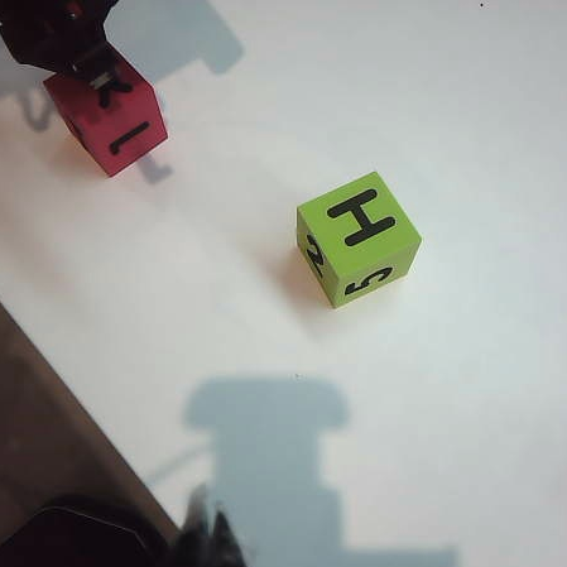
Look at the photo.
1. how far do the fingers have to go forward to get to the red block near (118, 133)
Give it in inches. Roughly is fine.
Around 12 inches to go.
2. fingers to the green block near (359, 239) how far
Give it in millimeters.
Distance is 238 millimeters.
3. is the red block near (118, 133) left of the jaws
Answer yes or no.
Yes.
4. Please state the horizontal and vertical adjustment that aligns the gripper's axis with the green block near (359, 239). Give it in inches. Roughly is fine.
Shift 2 inches right and 2 inches down.
